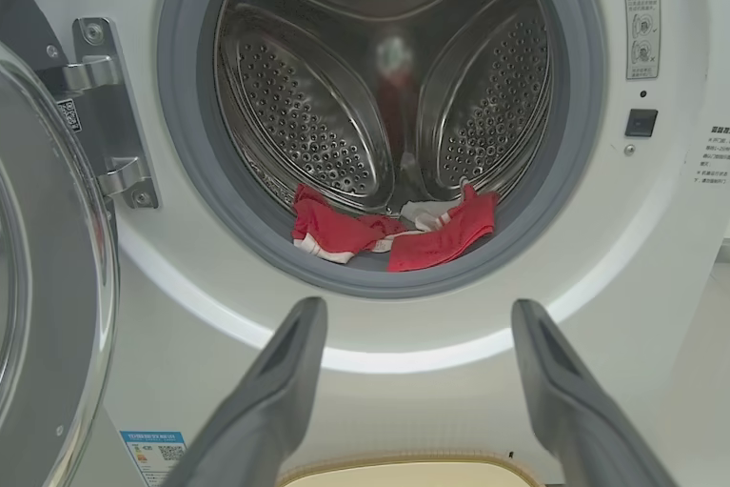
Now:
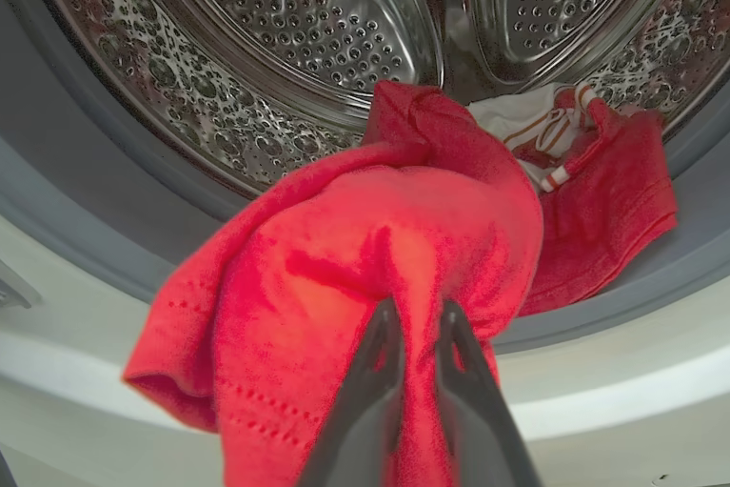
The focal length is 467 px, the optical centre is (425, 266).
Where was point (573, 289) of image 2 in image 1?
[442, 258]
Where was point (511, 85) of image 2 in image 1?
[437, 199]
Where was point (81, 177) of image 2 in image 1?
[218, 147]
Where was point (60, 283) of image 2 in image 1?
[180, 198]
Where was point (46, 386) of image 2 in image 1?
[134, 262]
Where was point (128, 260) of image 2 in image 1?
[224, 191]
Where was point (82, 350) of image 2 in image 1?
[164, 246]
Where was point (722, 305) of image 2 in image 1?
[515, 275]
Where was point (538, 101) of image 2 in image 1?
[450, 209]
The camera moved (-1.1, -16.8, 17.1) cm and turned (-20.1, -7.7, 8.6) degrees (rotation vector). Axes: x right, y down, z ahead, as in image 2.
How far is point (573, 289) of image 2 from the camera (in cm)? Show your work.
In image 1: (442, 258)
Lens distortion: small
With the camera's turn undone = (442, 258) rotated by (20.1, 7.7, -8.6) degrees = (495, 77)
Disparity in y = 77 - 289 = -212 px
Pixels from centre = 77 - 266 = -189 px
Depth = (focal length × move down - pixels from centre × move ahead) / disparity = (467 × (-16.8) - (-189) × 17.1) / (-212) = (-7845.6 - (-3231.9)) / (-212) = -4613.7 / (-212) = 21.8 cm
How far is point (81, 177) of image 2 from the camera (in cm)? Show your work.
In image 1: (218, 147)
Lens distortion: small
With the camera's turn undone = (218, 147) rotated by (20.1, 7.7, -8.6) degrees = (235, -6)
Disparity in y = -6 - 177 = -183 px
Pixels from centre = -6 - 266 = -272 px
Depth = (focal length × move down - pixels from centre × move ahead) / disparity = (467 × (-16.8) - (-272) × 17.1) / (-183) = (-7845.6 - (-4651.2)) / (-183) = -3194.4 / (-183) = 17.5 cm
